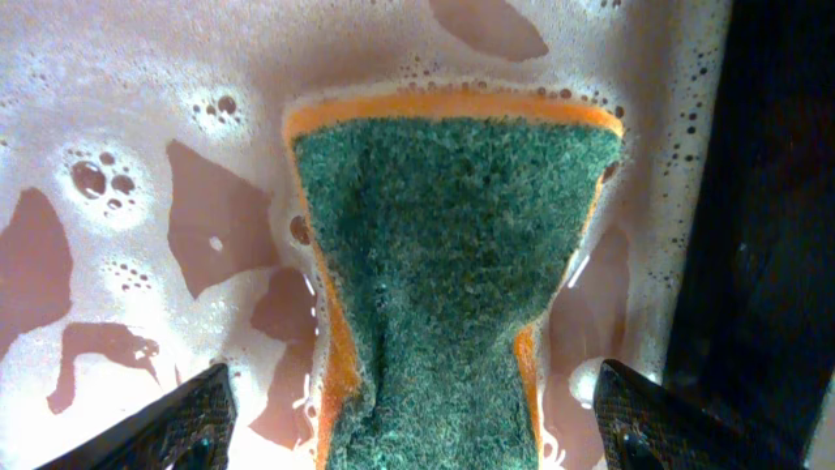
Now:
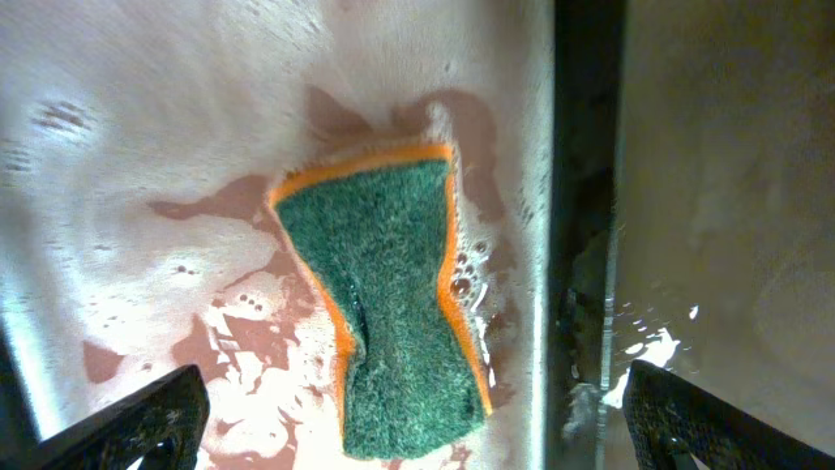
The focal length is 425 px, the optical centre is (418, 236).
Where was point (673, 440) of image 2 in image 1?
on the gripper
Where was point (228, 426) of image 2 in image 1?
hidden
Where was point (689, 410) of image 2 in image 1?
on the gripper
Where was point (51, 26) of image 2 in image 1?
out of view
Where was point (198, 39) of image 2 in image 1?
out of view
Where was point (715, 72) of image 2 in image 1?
out of view
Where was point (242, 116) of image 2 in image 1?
out of view
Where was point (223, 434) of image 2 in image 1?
hidden
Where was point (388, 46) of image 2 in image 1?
out of view
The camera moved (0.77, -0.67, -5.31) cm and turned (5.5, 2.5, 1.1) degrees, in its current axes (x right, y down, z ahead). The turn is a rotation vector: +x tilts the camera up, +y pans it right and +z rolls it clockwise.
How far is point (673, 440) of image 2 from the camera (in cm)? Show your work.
Same point in image 1: it moves with the camera, so can't triangulate
Estimated depth ≈ 8.0 cm
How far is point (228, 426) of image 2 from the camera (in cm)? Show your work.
Same point in image 1: hidden, so can't triangulate
Estimated depth ≈ 15.5 cm
